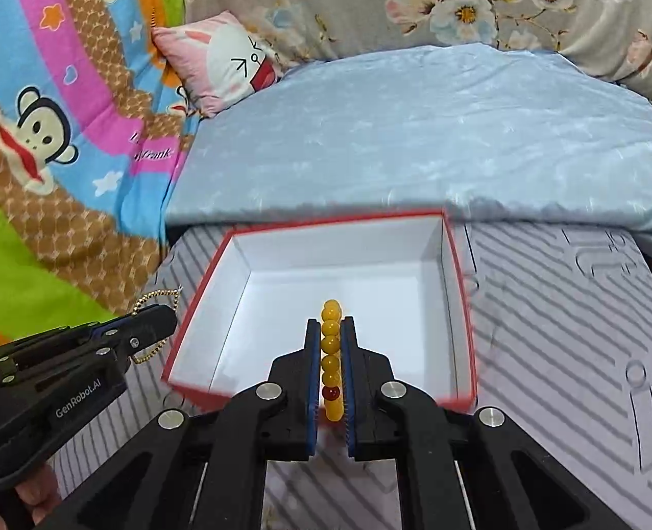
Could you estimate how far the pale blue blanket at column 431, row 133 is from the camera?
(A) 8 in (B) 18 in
B
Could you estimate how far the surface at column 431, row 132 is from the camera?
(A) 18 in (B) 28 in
A
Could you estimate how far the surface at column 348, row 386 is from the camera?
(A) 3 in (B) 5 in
A
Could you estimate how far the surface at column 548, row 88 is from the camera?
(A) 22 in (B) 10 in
A
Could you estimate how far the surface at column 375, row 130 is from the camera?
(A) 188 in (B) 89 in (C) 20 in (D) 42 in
C
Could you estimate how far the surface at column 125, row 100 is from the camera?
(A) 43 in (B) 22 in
B
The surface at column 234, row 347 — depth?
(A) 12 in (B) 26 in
A
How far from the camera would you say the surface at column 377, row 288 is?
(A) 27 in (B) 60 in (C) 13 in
C
